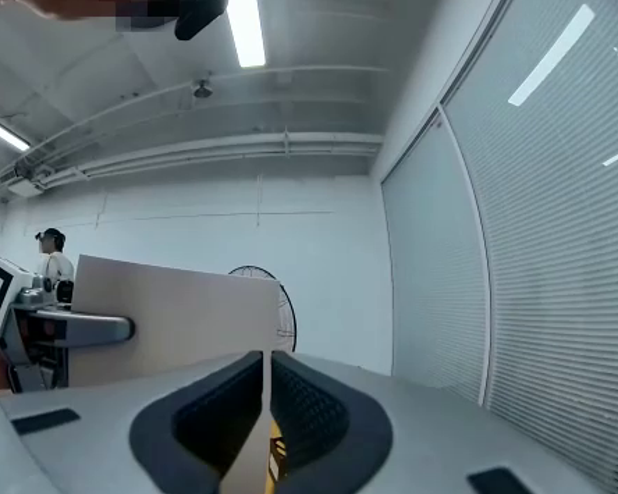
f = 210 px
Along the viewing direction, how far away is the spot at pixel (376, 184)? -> Roughly 246 cm.
